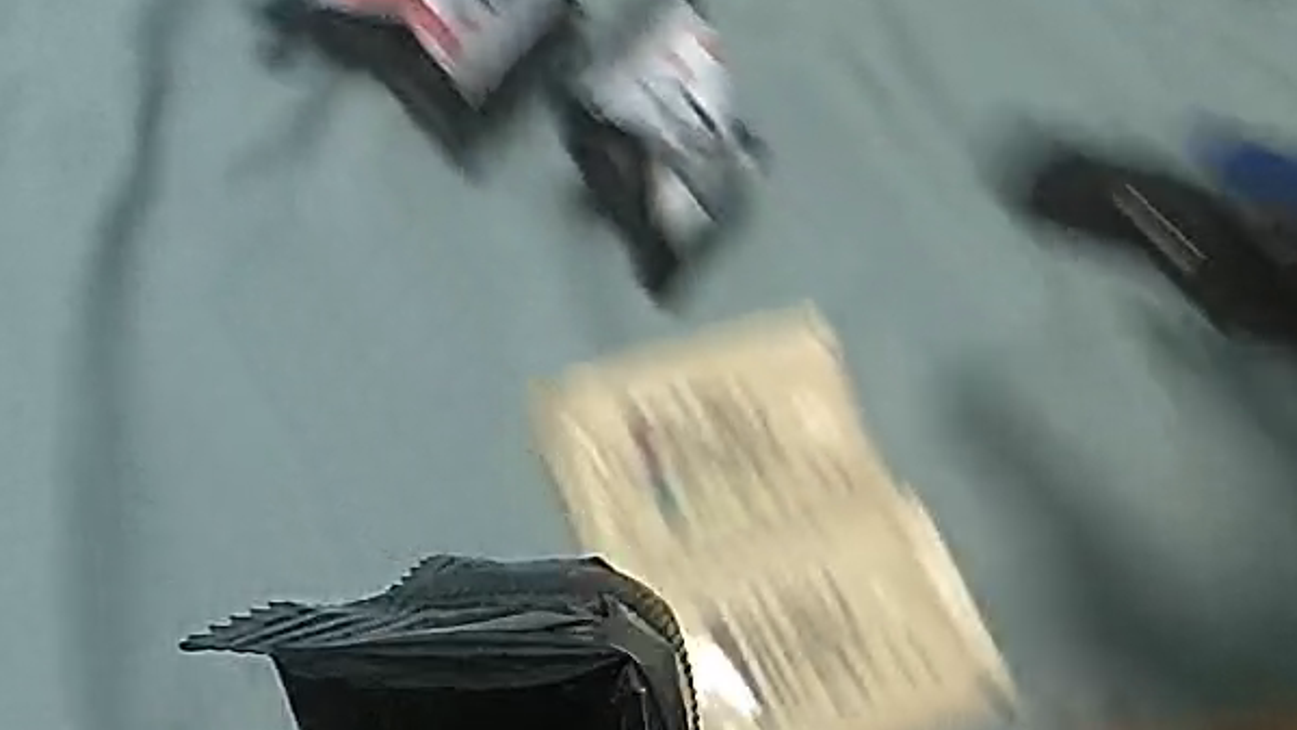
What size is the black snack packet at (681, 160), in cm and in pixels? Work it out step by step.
Real size ≈ 4.9 cm
Opposite edges: (608, 37), (721, 228)
Size in the image = sqrt((721 - 608)^2 + (228 - 37)^2) = 222 px
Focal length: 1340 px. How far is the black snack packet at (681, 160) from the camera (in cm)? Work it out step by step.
Depth = focal length * real size / size in the image = 1340 * 4.9 / 222 = 29.6 cm
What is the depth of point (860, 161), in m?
0.321
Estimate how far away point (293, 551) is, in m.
0.261
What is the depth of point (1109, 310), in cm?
31.6
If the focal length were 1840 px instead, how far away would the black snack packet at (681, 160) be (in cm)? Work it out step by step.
Depth = focal length * real size / size in the image = 1840 * 4.9 / 222 = 40.6 cm
